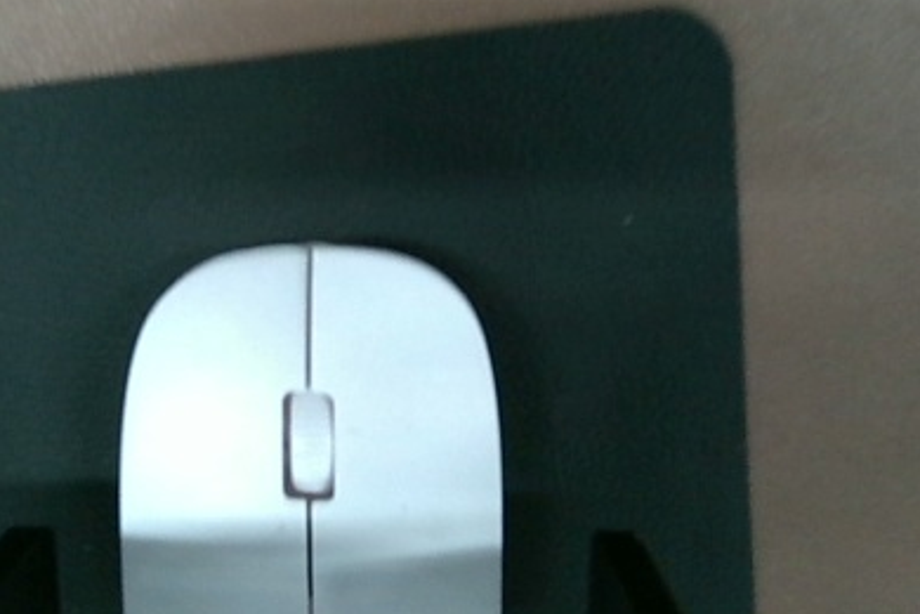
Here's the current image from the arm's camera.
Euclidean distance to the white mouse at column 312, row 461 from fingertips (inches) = 1.6
